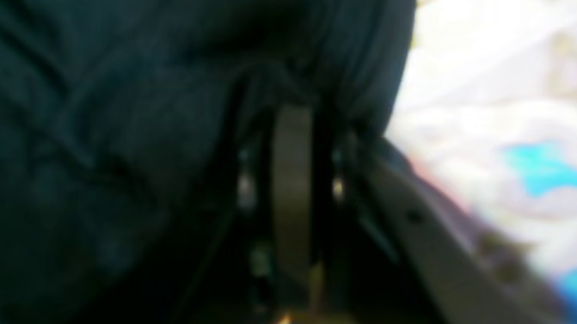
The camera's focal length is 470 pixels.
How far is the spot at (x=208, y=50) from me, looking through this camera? 0.126 m
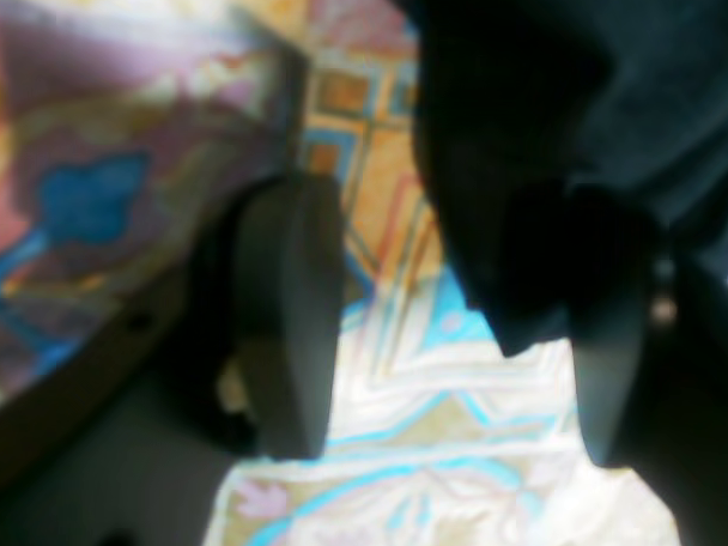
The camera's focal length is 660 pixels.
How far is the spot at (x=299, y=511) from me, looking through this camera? 0.142 m
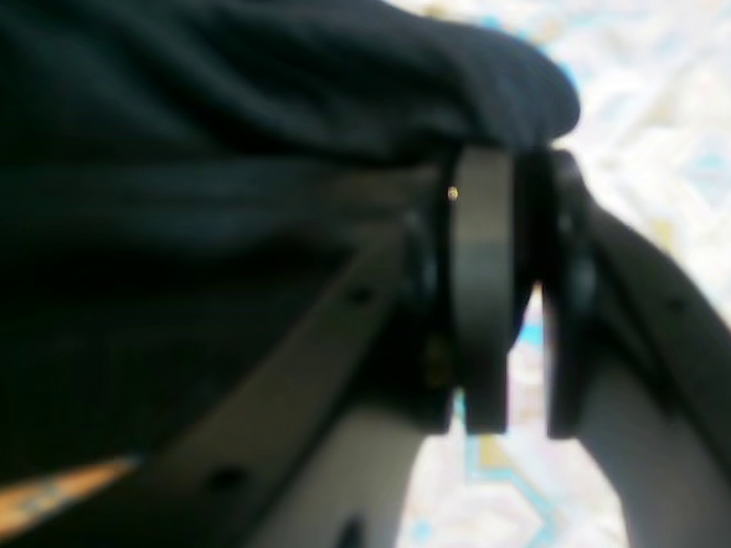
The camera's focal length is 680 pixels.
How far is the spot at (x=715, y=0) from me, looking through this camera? 0.265 m
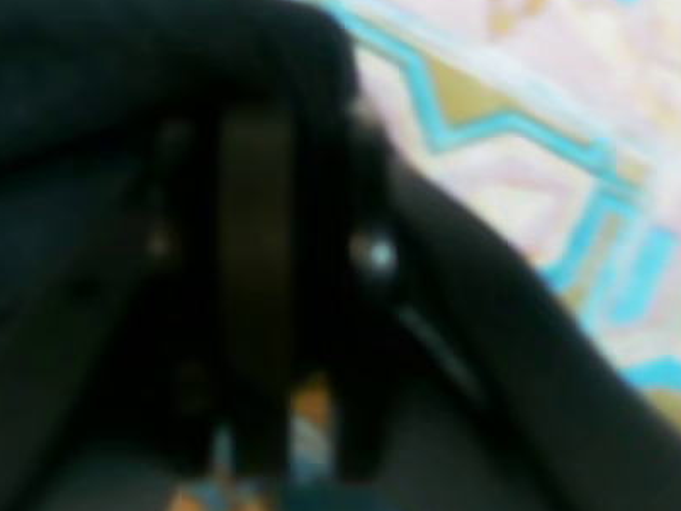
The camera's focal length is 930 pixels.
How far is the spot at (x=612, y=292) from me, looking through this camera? 0.191 m
